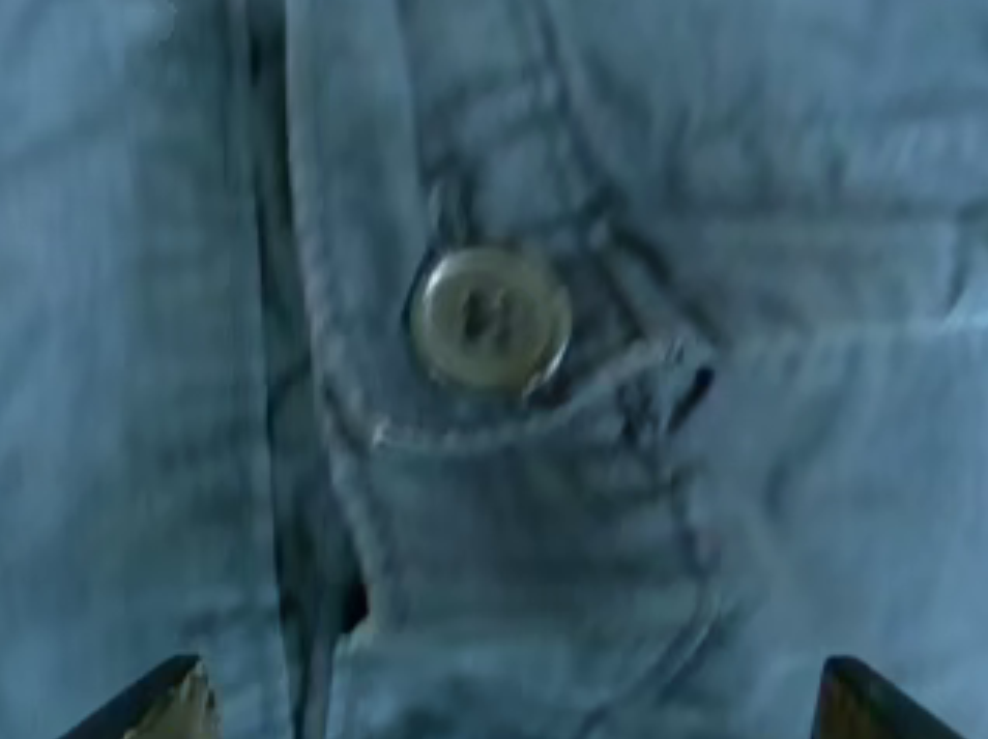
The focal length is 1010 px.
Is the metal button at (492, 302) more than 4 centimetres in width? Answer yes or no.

no

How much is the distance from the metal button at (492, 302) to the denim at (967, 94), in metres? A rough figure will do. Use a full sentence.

A string stretched from the metal button at (492, 302) to the denim at (967, 94) would measure 0.08 metres.

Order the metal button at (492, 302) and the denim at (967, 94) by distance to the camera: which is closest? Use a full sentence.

Of the metal button at (492, 302) and the denim at (967, 94), the camera is closer to the metal button.

